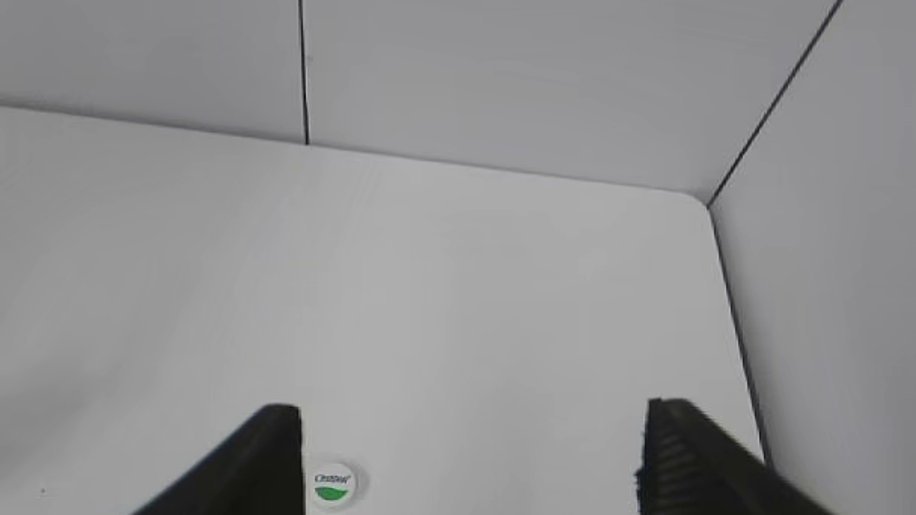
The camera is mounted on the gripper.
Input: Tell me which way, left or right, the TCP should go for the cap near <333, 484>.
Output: Left.
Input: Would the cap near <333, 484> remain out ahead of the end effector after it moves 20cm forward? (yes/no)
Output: Yes.
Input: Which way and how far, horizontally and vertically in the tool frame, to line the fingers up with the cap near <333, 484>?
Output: Left 9.2cm and down 24.2cm.
